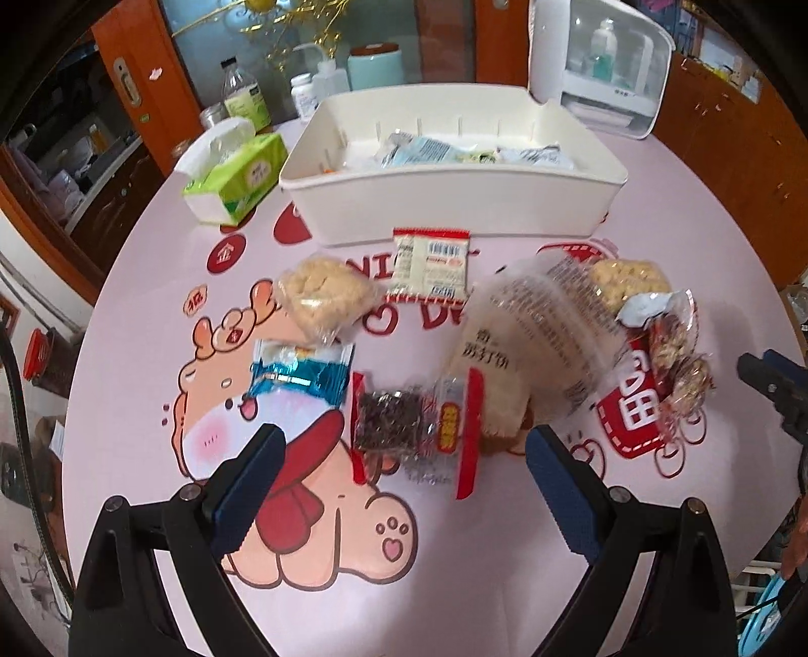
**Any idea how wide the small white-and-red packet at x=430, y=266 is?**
Close to 6.1 cm.

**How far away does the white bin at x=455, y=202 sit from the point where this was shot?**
24.2 cm from the camera.

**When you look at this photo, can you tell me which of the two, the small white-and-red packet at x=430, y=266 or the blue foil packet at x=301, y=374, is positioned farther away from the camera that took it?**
The small white-and-red packet is farther.

